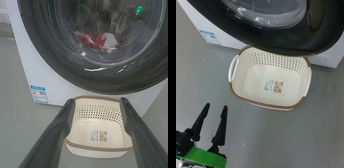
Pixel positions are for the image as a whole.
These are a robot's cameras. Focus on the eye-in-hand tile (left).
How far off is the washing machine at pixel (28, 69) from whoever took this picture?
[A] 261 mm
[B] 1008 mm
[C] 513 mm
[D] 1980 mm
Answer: [C]
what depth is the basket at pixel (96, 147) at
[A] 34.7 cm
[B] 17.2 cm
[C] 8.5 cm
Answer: [A]
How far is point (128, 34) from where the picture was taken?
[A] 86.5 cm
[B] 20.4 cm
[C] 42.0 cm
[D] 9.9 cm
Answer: [C]
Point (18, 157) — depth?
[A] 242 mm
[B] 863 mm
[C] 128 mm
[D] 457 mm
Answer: [D]
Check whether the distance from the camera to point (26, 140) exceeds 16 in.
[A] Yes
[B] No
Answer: [A]
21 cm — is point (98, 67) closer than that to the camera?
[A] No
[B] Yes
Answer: [A]
